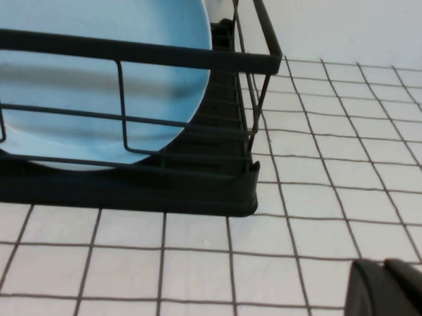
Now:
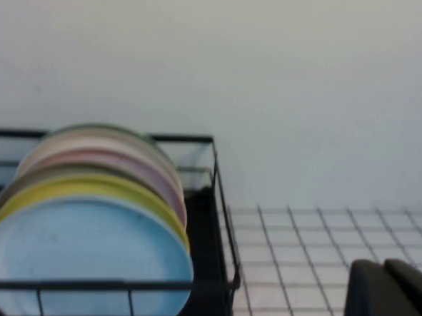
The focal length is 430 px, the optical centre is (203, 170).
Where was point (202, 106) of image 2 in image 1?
out of view
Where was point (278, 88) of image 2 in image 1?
out of view
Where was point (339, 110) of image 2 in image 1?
out of view
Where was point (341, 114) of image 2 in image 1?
out of view
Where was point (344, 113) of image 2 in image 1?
out of view
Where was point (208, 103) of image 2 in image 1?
out of view
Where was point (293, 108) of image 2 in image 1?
out of view
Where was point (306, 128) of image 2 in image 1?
out of view
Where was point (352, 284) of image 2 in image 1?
on the gripper
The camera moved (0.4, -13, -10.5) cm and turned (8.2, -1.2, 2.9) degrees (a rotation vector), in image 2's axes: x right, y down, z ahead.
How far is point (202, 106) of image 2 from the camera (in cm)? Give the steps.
Match in image 1: out of view, so can't triangulate
Depth ≈ 56.2 cm
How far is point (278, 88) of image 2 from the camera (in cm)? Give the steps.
Match in image 1: out of view, so can't triangulate
Depth ≈ 55.7 cm
